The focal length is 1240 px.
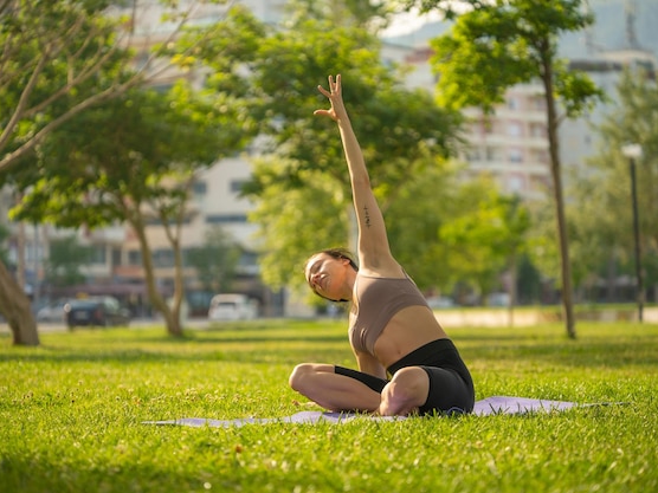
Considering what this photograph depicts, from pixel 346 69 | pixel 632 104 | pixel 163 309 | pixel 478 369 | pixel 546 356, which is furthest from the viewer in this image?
pixel 632 104

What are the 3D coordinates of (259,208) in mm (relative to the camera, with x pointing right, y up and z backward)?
(-3073, 1681, -55040)

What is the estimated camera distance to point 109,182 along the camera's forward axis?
2934 cm

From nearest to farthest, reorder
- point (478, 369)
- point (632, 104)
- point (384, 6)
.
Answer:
1. point (478, 369)
2. point (384, 6)
3. point (632, 104)

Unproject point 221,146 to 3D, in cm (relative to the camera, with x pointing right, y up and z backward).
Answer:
(-267, 251, -3091)

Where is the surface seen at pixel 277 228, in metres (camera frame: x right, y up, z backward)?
(-2.20, 0.76, -52.88)

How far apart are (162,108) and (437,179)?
25.1 metres

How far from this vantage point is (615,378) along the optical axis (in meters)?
11.4

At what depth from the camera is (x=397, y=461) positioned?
215 inches

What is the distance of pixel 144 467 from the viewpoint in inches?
212

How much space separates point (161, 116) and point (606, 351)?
15379 millimetres

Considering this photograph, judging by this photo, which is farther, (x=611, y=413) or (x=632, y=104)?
(x=632, y=104)

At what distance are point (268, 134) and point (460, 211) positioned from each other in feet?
96.6

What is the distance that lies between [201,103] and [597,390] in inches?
806

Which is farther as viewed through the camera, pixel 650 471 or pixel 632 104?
pixel 632 104

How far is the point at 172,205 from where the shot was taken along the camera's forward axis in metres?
32.5

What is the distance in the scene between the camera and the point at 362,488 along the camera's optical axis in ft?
15.9

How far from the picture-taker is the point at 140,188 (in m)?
29.8

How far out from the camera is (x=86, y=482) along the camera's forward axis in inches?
202

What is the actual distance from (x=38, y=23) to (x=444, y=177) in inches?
1486

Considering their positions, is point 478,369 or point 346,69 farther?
point 346,69

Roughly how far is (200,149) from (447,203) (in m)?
24.7

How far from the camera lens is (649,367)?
43.6 ft
